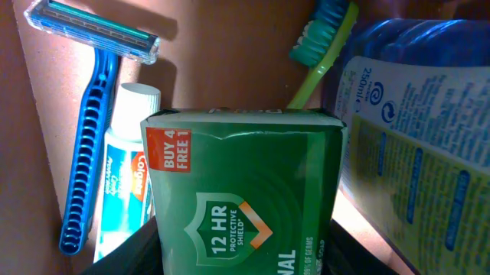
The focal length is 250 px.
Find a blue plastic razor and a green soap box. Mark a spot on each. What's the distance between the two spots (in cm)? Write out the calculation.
Blue plastic razor: pixel (88, 153), depth: about 10.8 cm
Green soap box: pixel (245, 192), depth: about 6.2 cm
Difference in the image plane: about 6.9 cm
Depth difference = 10.8 - 6.2 = 4.6 cm
Distance = sqrt(difference in the image plane^2 + depth difference^2) = sqrt(6.9^2 + 4.6^2) = 8.3 cm
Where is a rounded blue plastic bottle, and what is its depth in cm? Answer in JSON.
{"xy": [413, 114], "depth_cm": 6.5}
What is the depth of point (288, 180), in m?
0.061
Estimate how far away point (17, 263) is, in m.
0.099
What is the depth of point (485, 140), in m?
0.048
